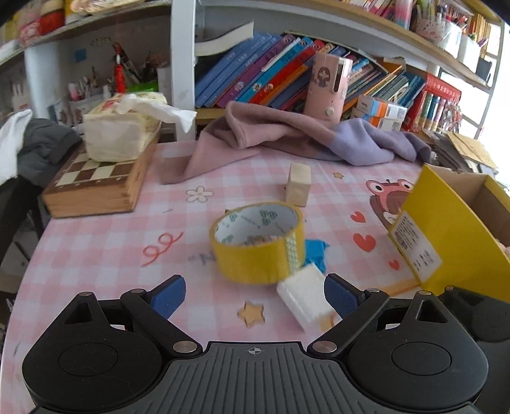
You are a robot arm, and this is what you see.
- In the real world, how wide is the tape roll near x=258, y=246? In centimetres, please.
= 8.3
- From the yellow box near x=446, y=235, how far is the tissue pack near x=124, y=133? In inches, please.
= 16.0
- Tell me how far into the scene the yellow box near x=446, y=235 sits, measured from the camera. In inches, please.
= 7.9
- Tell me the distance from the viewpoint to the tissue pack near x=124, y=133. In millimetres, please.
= 260
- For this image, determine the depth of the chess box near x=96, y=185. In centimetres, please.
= 25.2
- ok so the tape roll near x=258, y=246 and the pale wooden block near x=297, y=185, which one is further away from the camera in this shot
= pale wooden block
